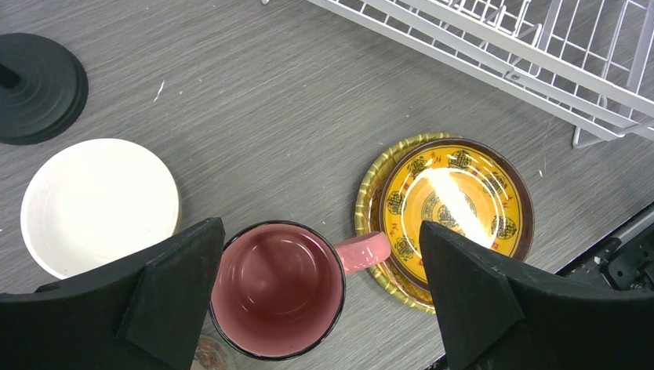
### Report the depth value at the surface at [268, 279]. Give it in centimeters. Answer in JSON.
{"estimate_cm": 31.7}

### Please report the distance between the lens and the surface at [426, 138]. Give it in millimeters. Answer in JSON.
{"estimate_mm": 341}

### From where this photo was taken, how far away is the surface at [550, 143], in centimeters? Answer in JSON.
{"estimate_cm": 38.6}

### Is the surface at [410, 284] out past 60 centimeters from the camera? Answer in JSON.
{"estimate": false}

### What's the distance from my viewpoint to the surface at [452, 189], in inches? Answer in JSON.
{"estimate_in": 13.0}

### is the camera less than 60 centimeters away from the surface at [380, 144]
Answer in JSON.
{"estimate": true}

